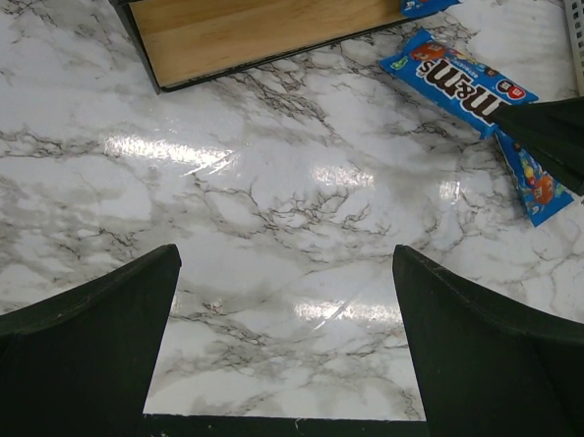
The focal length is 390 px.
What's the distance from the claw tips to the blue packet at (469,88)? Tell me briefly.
Roughly 9.8 inches.
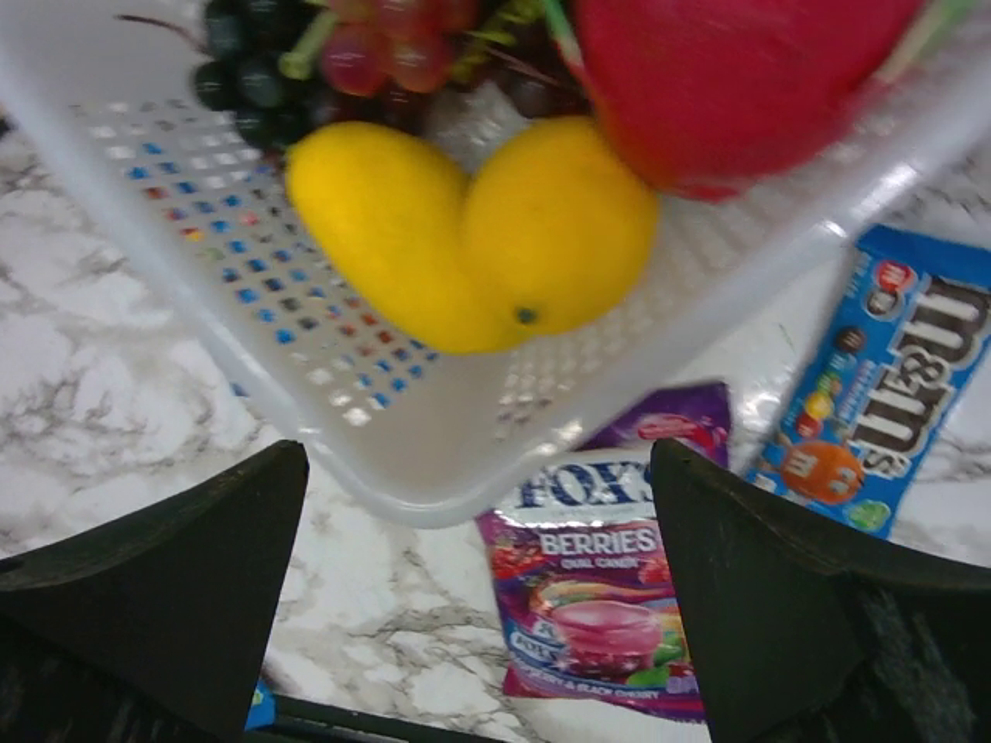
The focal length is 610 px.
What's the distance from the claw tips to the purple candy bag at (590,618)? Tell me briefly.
Roughly 7.2 inches.
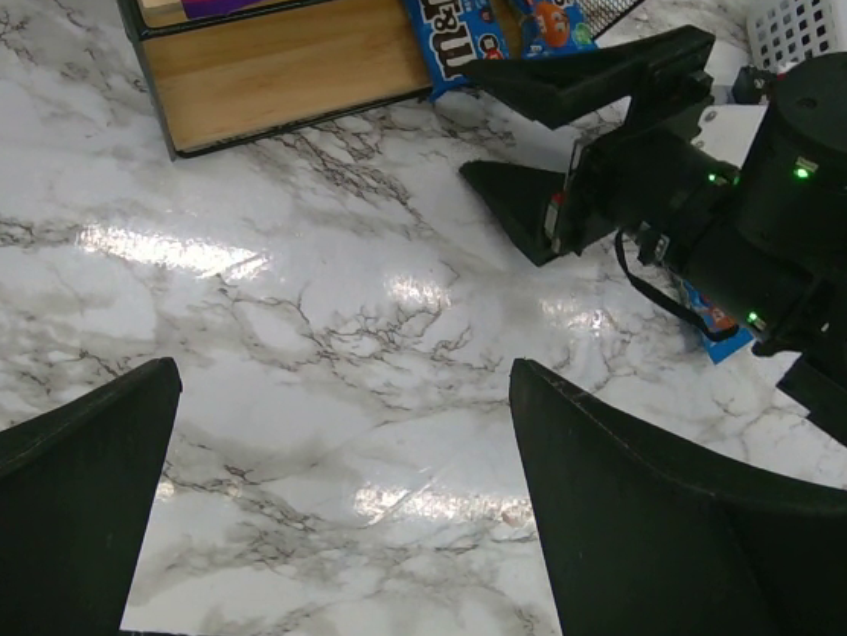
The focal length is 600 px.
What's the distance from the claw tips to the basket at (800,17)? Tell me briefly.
Roughly 17.6 inches.
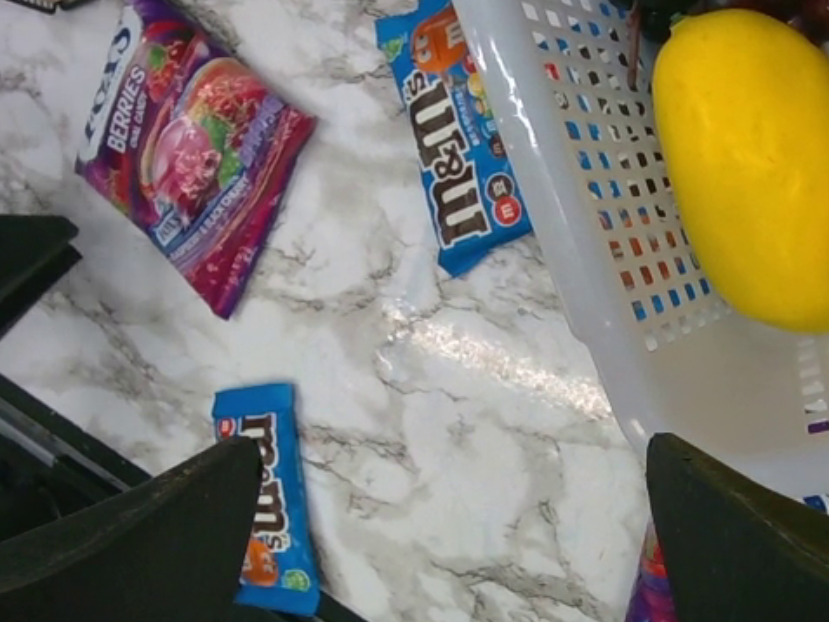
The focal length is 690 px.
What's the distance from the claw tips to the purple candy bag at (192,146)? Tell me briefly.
Roughly 12.1 inches.
